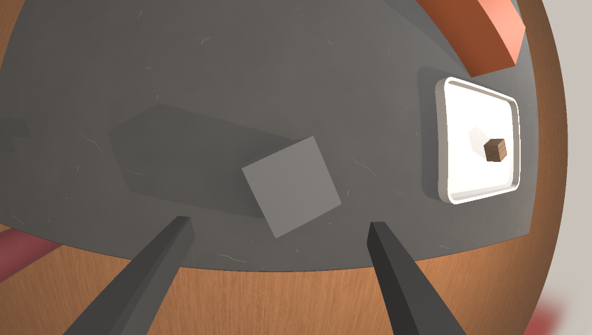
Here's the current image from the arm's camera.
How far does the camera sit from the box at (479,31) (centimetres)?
Estimated at 22.5cm.
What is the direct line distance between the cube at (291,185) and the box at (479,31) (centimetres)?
About 31.7cm.
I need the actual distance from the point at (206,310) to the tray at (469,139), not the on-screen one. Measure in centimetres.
roughly 125.4cm
